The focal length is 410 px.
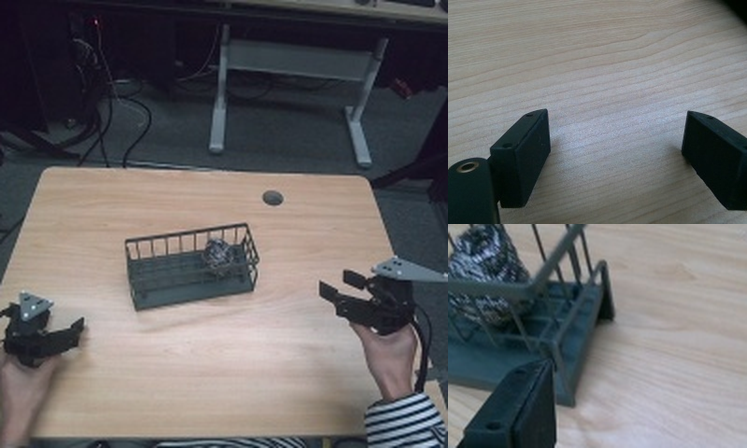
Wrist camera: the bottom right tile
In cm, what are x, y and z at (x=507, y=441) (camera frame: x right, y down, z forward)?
(-1.5, 1.8, 6.9)

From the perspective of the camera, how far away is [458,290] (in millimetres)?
238

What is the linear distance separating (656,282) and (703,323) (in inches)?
2.72

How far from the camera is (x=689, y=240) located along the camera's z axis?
16.03 inches

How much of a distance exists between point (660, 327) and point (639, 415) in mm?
85

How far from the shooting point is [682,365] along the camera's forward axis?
0.962 ft

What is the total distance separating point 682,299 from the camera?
13.60 inches

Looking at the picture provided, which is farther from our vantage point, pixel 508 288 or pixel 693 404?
pixel 693 404

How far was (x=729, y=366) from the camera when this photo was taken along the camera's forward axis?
0.283 m

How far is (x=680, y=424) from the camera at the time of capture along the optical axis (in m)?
0.258

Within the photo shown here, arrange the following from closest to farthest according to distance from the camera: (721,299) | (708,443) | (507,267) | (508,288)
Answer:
(508,288) → (708,443) → (507,267) → (721,299)

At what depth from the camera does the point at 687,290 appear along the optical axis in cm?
35.2

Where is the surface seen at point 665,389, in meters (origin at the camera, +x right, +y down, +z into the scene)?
(0.048, 0.038, 0.281)

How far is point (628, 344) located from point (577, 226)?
10.2cm

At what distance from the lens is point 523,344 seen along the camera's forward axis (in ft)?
0.989

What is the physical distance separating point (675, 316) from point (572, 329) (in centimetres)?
8.8

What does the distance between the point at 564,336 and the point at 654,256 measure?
151mm

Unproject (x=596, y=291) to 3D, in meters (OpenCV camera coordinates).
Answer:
(0.000, -0.032, 0.310)

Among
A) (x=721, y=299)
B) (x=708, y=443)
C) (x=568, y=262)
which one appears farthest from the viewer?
(x=568, y=262)

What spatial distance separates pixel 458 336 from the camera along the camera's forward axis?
1.065 ft

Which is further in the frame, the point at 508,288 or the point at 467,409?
the point at 467,409

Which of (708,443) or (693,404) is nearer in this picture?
(708,443)

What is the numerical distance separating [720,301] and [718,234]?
0.338 ft
